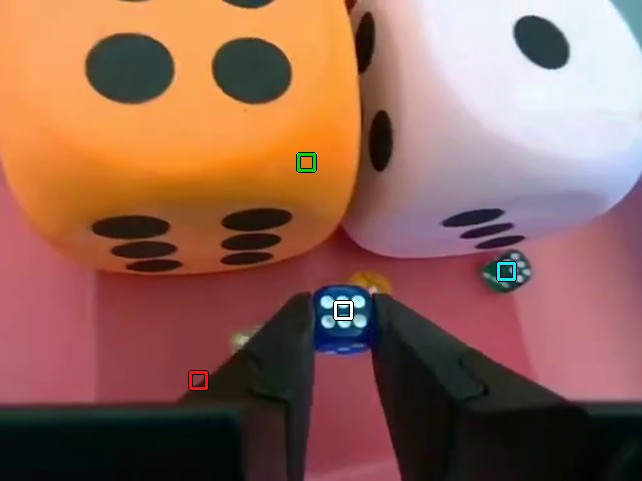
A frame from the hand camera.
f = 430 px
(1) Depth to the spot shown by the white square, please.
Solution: about 99 millimetres
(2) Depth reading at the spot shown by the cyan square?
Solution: about 179 millimetres
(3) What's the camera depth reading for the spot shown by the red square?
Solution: about 146 millimetres
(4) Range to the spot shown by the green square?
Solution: about 96 millimetres
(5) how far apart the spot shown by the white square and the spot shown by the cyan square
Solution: about 106 millimetres
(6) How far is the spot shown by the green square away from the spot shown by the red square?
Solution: about 90 millimetres
